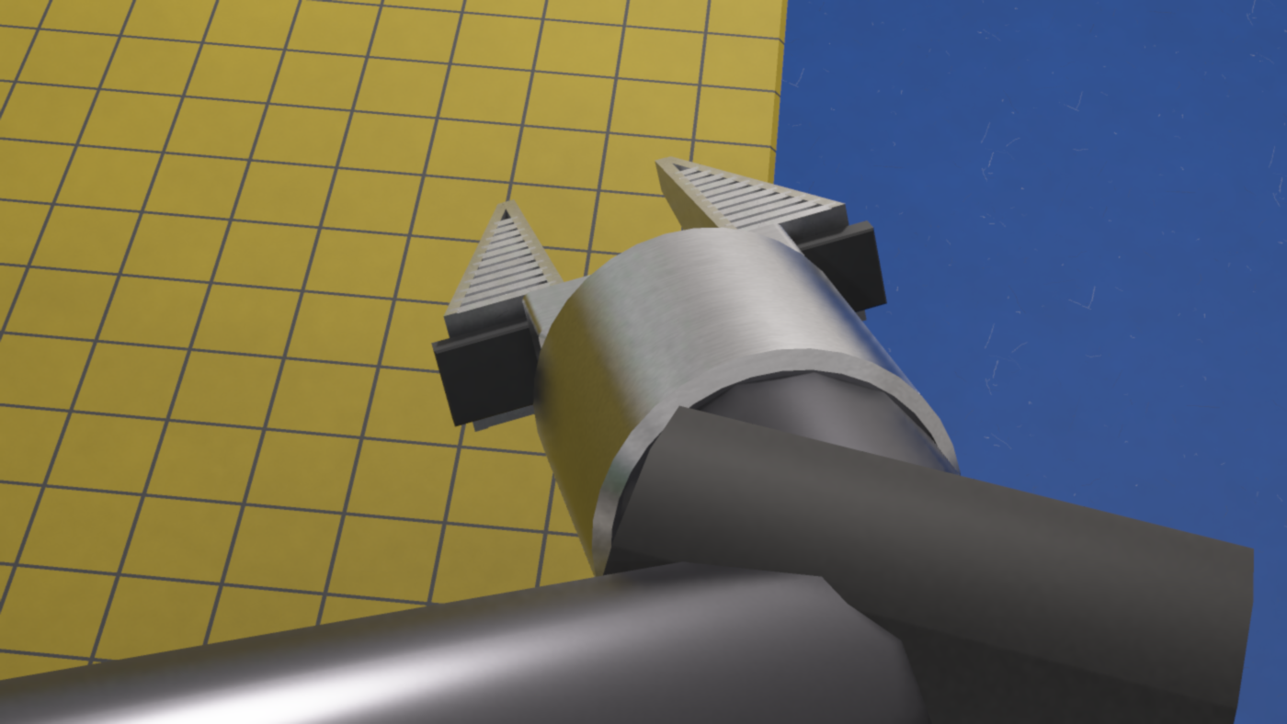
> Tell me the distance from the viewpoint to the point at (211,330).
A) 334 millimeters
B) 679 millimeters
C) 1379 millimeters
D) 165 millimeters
B
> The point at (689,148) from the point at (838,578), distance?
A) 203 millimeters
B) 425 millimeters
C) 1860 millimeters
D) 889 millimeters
B
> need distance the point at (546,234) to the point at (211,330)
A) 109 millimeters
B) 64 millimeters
A
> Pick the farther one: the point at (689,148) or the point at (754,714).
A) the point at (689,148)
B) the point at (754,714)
A
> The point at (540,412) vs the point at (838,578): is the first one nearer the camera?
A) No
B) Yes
A
